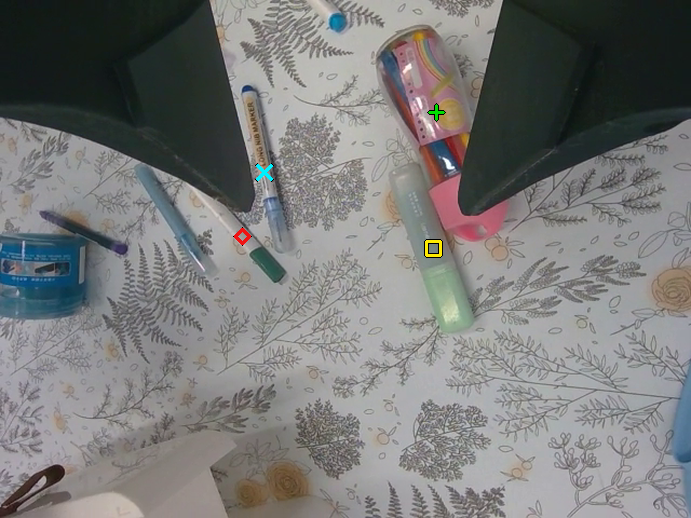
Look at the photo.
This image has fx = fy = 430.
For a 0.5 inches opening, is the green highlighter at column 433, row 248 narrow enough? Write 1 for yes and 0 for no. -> 0
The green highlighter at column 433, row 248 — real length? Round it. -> 5 inches
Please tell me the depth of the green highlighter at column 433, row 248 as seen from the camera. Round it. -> 11 inches
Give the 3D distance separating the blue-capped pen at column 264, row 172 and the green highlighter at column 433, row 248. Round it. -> 6 inches
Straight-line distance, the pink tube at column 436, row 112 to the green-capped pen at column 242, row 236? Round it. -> 7 inches
